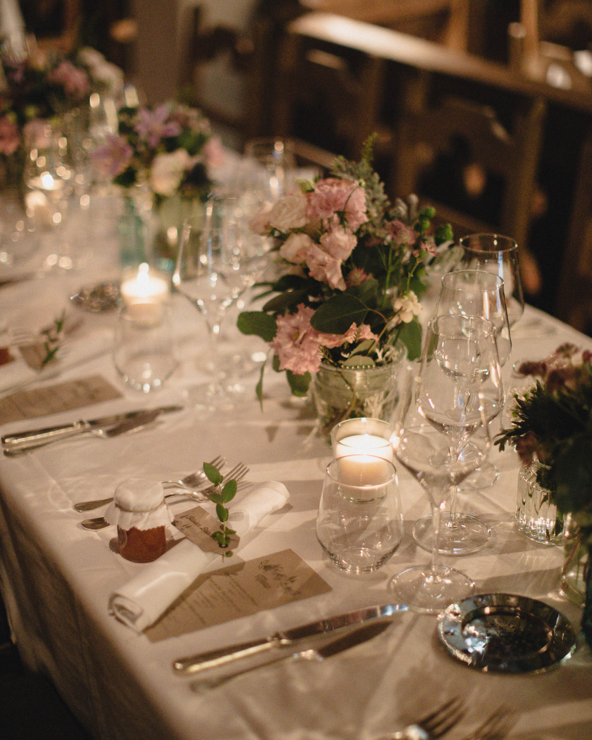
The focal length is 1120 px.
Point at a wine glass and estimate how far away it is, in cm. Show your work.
Pixel: (444, 438)
Edges: (424, 611), (459, 316)
Size in pixels = sqrt((459 - 424)^2 + (611 - 316)^2) = 297 px
Real size: about 27.6 cm
Distance = focal length * real size / size in pixels = 1120 * 27.6 / 297 = 104.1 cm
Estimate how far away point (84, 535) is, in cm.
109.1
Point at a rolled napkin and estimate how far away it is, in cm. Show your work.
Pixel: (187, 563)
Edges: (118, 618), (283, 485)
Size in pixels = sqrt((283 - 118)^2 + (618 - 485)^2) = 212 px
Real size: about 18.9 cm
Distance = focal length * real size / size in pixels = 1120 * 18.9 / 212 = 99.8 cm
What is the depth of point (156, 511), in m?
1.051
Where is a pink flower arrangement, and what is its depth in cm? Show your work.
Pixel: (342, 274)
Edges: (300, 393), (376, 176)
Size in pixels = sqrt((376 - 300)^2 + (393 - 176)^2) = 230 px
Real size: about 24.4 cm
Distance = focal length * real size / size in pixels = 1120 * 24.4 / 230 = 118.8 cm
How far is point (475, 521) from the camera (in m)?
1.127
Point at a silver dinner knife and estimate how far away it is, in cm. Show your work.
Pixel: (283, 639)
Edges: (175, 668), (403, 604)
Size in pixels = sqrt((403 - 175)^2 + (668 - 604)^2) = 237 px
Real size: about 20.1 cm
Distance = focal length * real size / size in pixels = 1120 * 20.1 / 237 = 95.0 cm
